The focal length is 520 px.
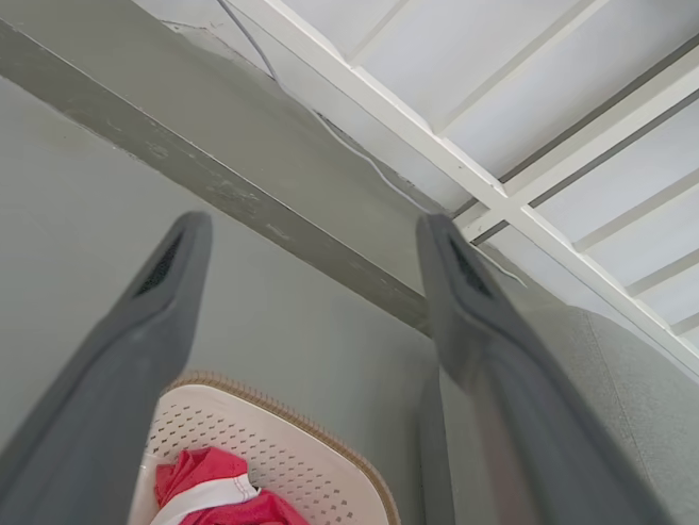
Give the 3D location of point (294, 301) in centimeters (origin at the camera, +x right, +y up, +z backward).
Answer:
(-8.2, -5.7, -77.5)

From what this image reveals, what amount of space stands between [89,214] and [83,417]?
1.985 feet

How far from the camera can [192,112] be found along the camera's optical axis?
0.720 meters

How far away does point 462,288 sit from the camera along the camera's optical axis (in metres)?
0.088

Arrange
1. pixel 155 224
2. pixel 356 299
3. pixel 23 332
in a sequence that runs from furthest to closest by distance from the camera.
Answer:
pixel 356 299, pixel 155 224, pixel 23 332

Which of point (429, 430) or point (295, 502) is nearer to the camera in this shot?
point (295, 502)

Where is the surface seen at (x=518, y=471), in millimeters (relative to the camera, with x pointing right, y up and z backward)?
(20, -25, -69)

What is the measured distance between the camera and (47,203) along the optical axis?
56.4cm

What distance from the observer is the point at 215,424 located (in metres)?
0.495

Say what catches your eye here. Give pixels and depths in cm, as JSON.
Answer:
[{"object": "basket", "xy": [297, 461], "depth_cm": 53.3}]

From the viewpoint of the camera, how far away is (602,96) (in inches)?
41.33

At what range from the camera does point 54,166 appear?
594 millimetres

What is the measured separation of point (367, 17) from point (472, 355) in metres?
0.960

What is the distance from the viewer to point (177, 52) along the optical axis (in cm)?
77.6

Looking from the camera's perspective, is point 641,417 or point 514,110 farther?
point 514,110

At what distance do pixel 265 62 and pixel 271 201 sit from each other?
0.334 metres

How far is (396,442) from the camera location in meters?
0.775

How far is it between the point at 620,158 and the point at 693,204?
0.163m
